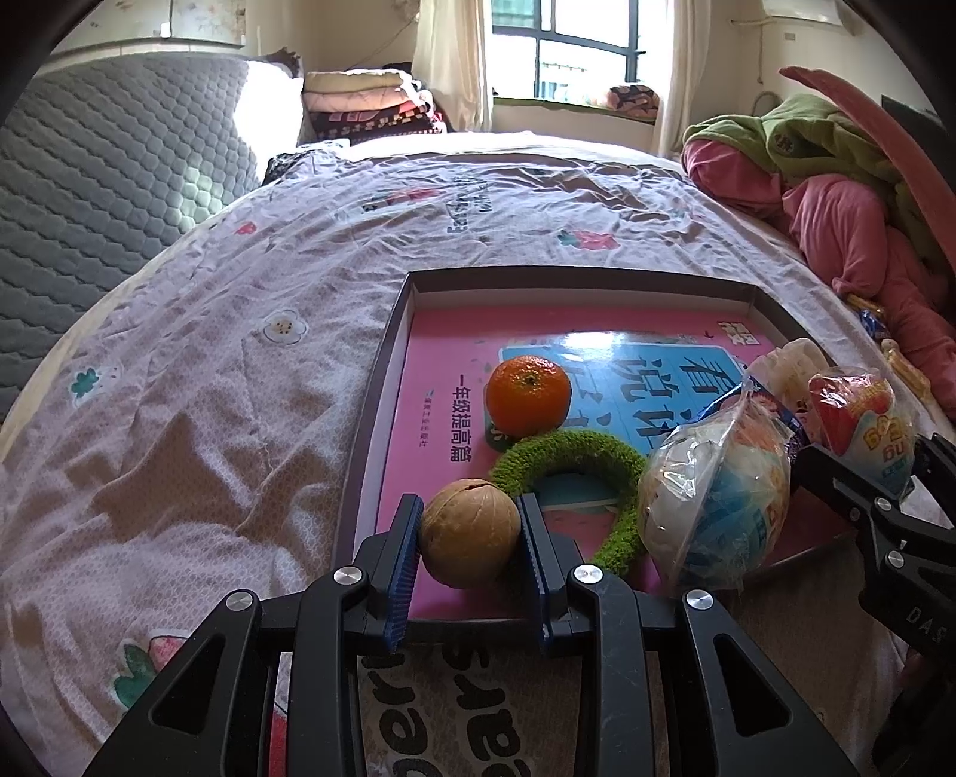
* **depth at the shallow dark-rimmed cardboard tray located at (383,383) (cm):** 17.9
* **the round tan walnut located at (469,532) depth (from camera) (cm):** 9.5
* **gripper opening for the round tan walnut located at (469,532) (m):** 0.028
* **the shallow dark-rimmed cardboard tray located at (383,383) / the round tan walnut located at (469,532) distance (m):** 0.105
